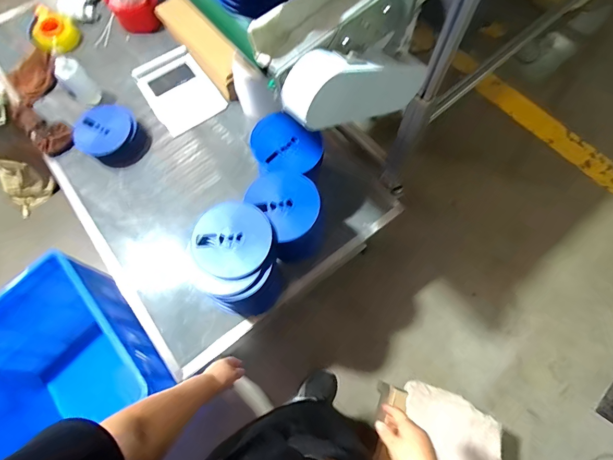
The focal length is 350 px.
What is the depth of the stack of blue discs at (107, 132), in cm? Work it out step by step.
Edge pixels: (72, 137), (150, 137)
Actual size ≈ 24.3 cm
Size in pixels = 150 - 72 = 78 px
Distance from the camera = focal length × actual size / size in pixels = 350 × 24.3 / 78 = 109.0 cm
